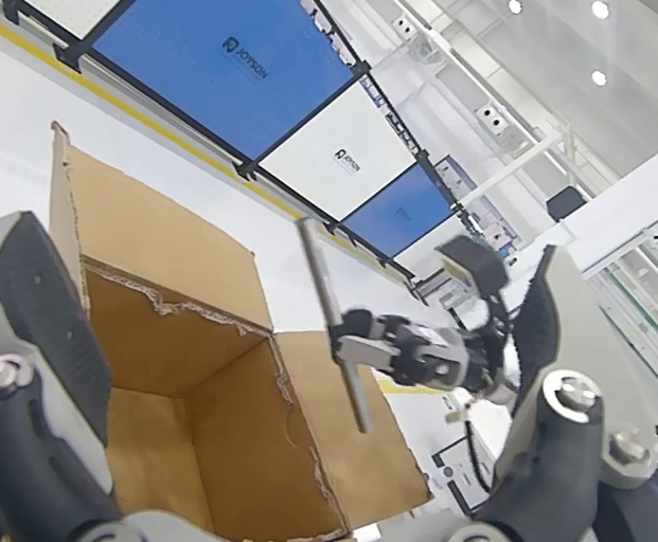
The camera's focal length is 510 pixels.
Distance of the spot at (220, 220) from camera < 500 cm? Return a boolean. True
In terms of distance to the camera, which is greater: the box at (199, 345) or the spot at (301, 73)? spot at (301, 73)
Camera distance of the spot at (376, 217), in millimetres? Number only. 4664
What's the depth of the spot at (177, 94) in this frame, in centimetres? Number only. 266.7
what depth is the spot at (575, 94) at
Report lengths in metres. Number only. 8.148
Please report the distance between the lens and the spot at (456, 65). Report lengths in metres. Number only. 8.342
